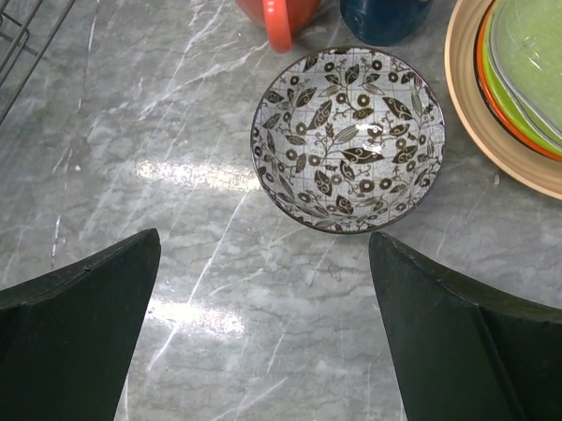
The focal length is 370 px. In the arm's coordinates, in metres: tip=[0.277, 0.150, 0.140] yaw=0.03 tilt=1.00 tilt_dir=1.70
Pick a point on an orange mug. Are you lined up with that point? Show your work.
Orange mug: pixel (281, 0)
Spot straight below the gripper: (297, 240)
Offset right in the picture ≈ 0.002 m
Offset up in the picture ≈ 0.133 m
Picture right, in the arm's axes = (cos(yaw), sin(yaw)) = (cos(0.03), sin(0.03)) = (1.000, 0.030)
Picture up, in the arm's axes = (-sin(yaw), cos(yaw)) = (-0.030, 1.000)
Move = offset right × picture right + offset up × picture up = 0.002 × (1.000, 0.030) + 0.133 × (-0.030, 1.000) = (-0.002, 0.133) m
New position = tip + move = (0.277, 0.150) + (-0.002, 0.133) = (0.275, 0.283) m
Distance to move = √((-0.002)² + 0.133²) = 0.133 m
Lined up (within 0.02 m)? 0.133 ≥ 0.02, so no
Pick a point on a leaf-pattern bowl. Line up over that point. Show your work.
Leaf-pattern bowl: pixel (347, 130)
Spot straight below the gripper: (297, 240)
Offset right in the picture ≈ 0.038 m
Offset up in the picture ≈ 0.080 m
Picture right, in the arm's axes = (cos(yaw), sin(yaw)) = (cos(0.03), sin(0.03)) = (1.000, 0.030)
Picture up, in the arm's axes = (-sin(yaw), cos(yaw)) = (-0.030, 1.000)
Move = offset right × picture right + offset up × picture up = 0.038 × (1.000, 0.030) + 0.080 × (-0.030, 1.000) = (0.036, 0.081) m
New position = tip + move = (0.277, 0.150) + (0.036, 0.081) = (0.313, 0.231) m
Distance to move = √(0.036² + 0.081²) = 0.089 m
Lined up already (within 0.02 m)? 0.089 ≥ 0.02, so no
